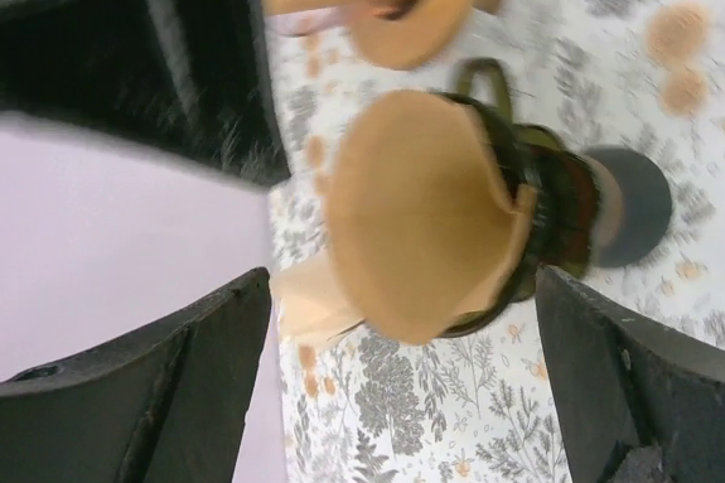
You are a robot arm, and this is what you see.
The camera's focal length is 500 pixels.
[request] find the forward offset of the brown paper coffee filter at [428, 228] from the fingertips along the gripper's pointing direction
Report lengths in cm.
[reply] 6.8 cm
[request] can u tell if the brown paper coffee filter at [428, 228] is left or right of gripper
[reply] Right
